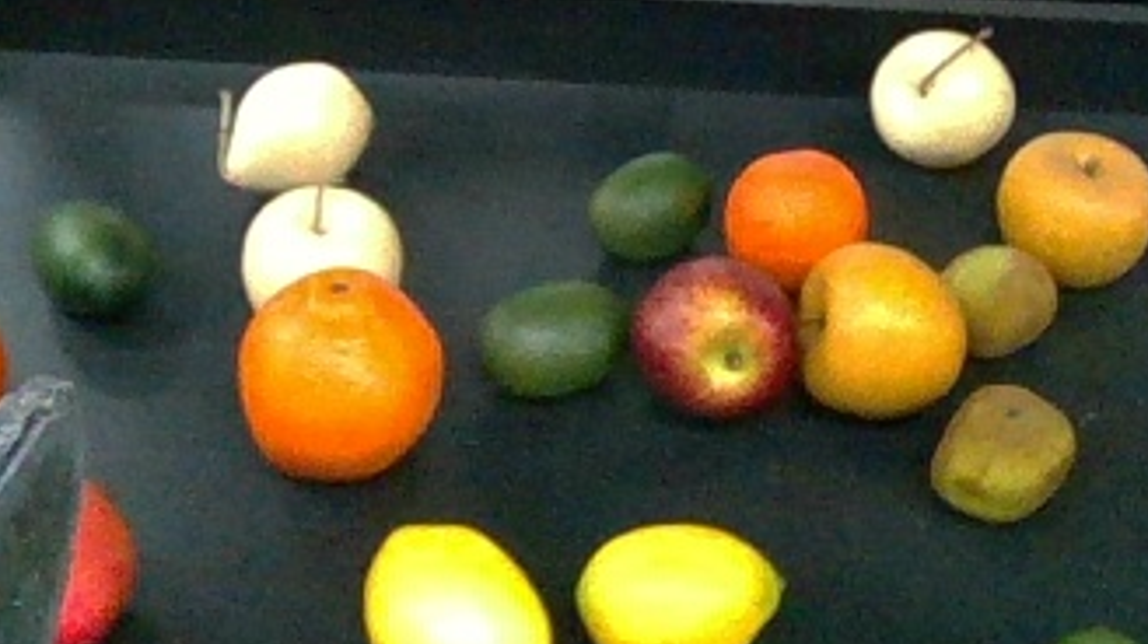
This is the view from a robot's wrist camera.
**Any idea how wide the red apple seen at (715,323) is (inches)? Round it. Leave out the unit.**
3

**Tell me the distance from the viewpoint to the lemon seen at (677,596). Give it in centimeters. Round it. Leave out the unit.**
56

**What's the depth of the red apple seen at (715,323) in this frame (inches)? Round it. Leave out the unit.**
26

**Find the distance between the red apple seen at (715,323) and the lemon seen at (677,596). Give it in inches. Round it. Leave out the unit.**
6

